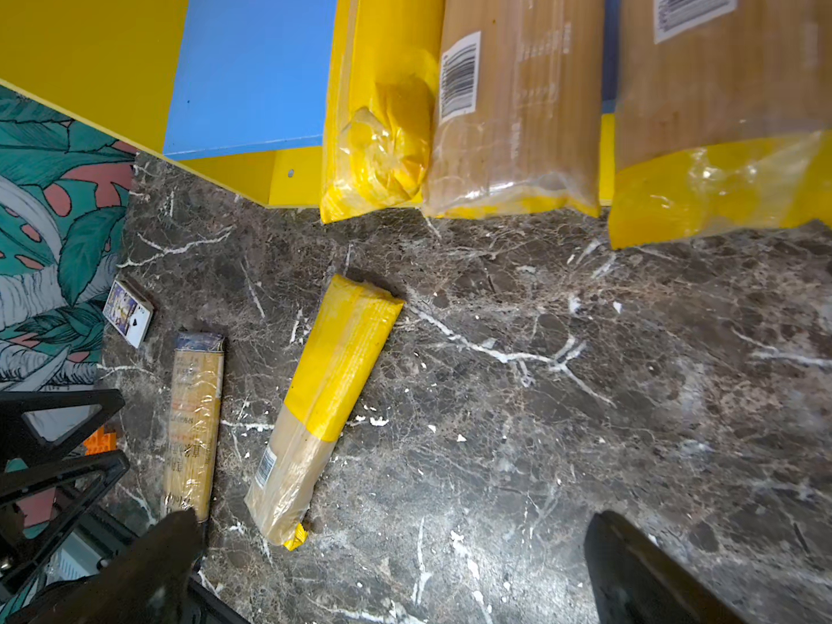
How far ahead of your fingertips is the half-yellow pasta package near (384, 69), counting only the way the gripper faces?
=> 17.5 cm.
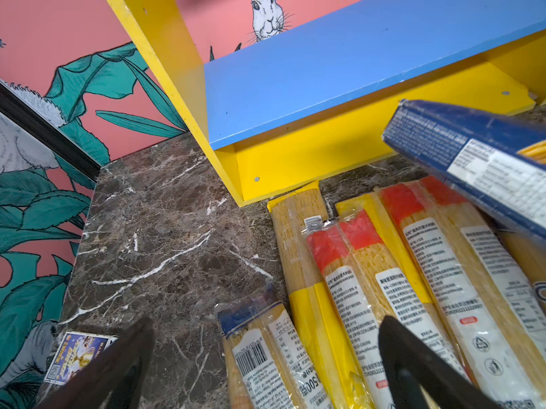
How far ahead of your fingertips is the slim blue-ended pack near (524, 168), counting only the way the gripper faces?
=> 6.1 cm.
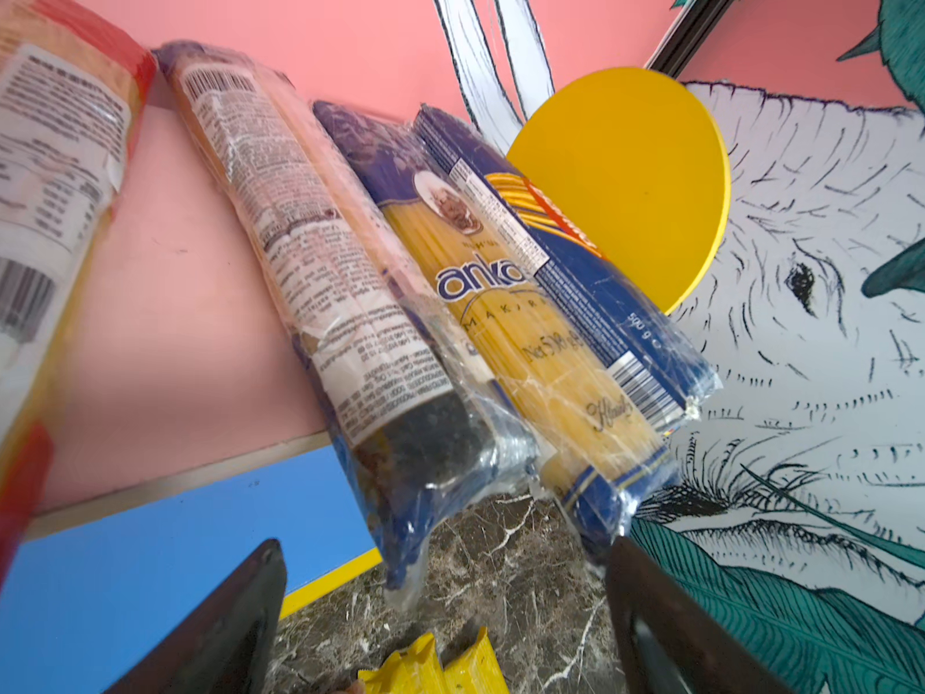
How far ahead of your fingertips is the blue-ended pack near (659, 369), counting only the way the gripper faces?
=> 11.4 cm.
